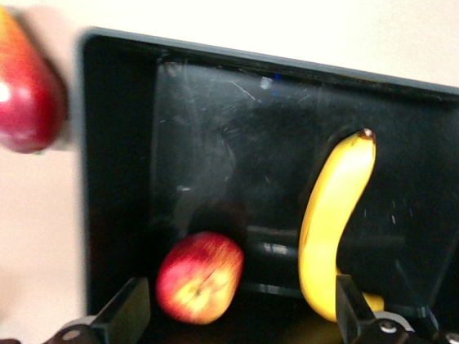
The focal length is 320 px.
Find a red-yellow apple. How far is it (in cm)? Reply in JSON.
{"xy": [200, 276], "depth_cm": 25.9}
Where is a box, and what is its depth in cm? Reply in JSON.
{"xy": [115, 169], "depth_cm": 23.3}
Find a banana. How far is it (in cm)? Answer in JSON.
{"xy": [335, 218], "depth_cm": 27.3}
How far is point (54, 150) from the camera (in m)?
0.30
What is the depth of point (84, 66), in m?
0.18
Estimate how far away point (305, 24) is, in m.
0.26
